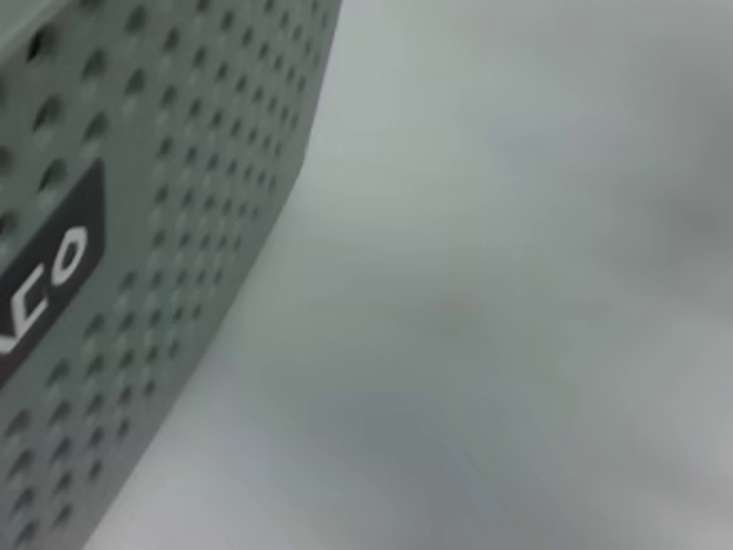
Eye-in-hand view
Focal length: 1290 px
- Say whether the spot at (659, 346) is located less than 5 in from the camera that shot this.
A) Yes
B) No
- B
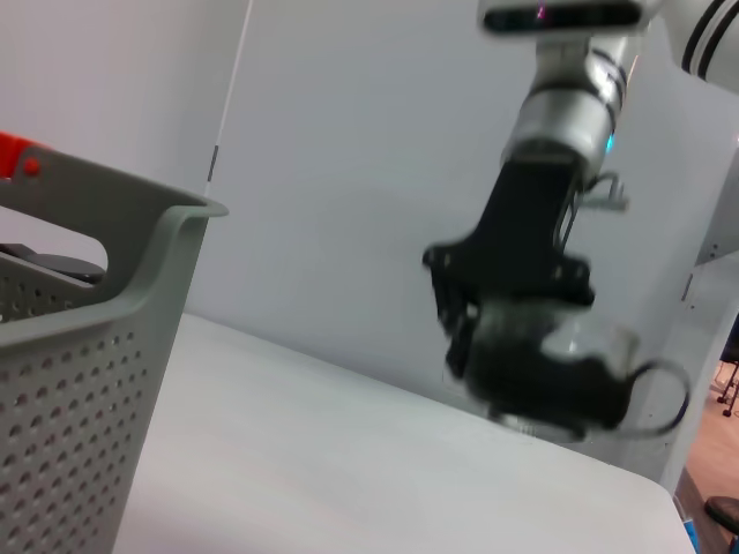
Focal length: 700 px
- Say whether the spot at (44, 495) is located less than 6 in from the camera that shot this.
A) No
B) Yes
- A
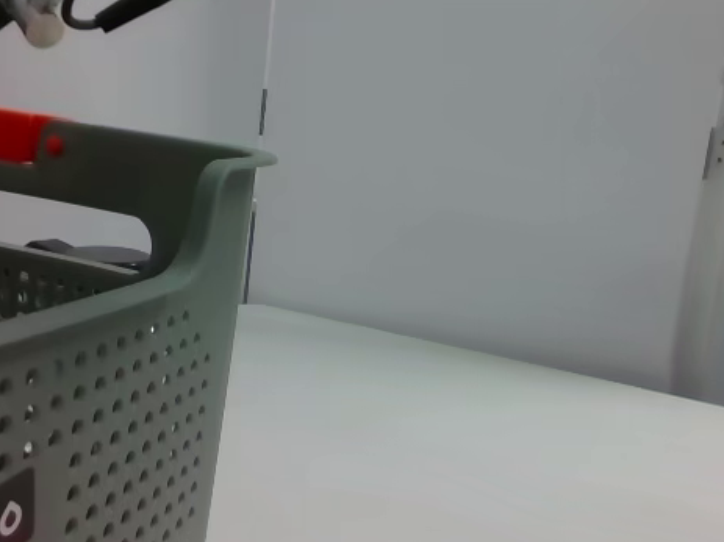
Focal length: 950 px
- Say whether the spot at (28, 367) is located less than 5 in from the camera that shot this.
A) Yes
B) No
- B
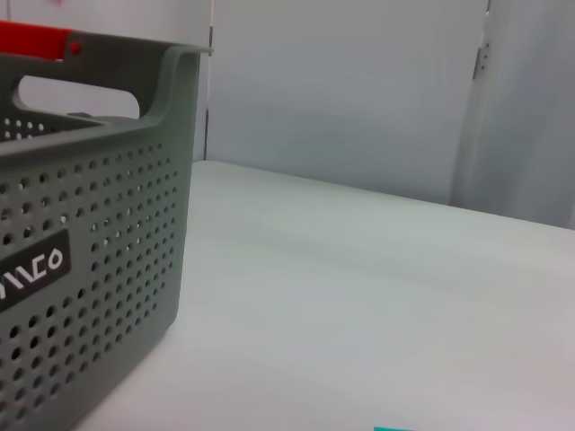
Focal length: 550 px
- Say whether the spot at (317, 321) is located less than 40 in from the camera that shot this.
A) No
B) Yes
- B
